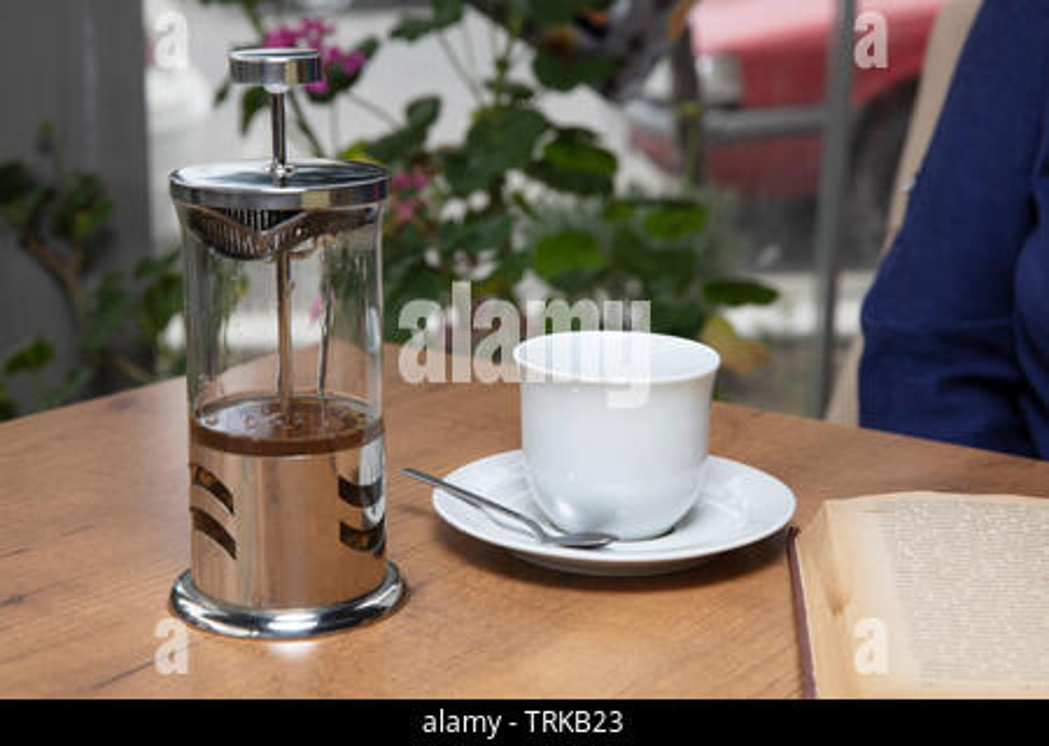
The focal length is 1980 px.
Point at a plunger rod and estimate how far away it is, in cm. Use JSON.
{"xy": [283, 266], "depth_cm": 73.8}
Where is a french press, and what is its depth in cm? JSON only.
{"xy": [283, 381], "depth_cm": 75.7}
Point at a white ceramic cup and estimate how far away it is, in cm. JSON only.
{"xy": [616, 427], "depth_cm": 78.6}
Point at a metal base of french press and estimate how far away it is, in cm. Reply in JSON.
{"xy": [283, 616], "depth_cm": 74.6}
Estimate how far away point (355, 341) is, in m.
0.774
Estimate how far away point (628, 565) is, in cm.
79.0
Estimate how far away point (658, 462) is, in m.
0.793
